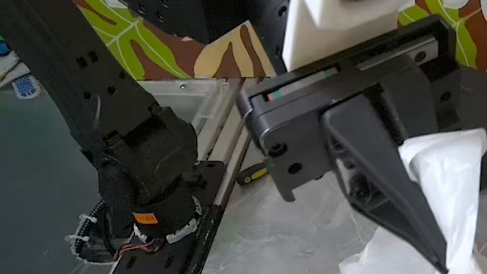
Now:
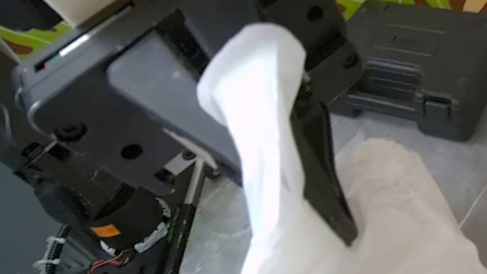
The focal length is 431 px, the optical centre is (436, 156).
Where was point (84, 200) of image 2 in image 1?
[143, 188]
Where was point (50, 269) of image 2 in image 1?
[79, 244]
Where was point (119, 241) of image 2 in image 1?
[154, 230]
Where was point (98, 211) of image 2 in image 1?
[149, 199]
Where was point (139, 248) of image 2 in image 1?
[169, 238]
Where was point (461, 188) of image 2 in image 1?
hidden
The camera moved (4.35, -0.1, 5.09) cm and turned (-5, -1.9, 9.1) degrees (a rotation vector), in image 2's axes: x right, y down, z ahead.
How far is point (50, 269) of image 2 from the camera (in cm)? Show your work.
In image 1: (79, 244)
Lens distortion: small, but non-square pixels can throw off triangulation
Estimated depth ≈ 46.6 cm
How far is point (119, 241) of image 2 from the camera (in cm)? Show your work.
In image 1: (154, 230)
Lens distortion: small, but non-square pixels can throw off triangulation
Estimated depth ≈ 44.8 cm
